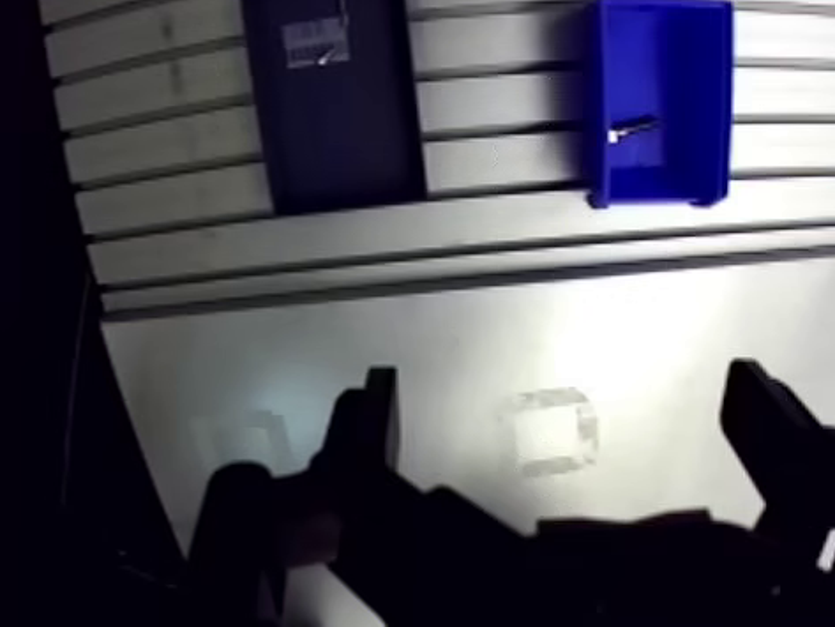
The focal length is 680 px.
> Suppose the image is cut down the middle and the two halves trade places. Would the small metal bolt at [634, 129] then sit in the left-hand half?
yes
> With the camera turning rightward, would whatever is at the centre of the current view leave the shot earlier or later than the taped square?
earlier
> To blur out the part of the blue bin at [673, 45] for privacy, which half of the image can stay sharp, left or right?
left
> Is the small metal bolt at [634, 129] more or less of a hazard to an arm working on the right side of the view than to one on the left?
more
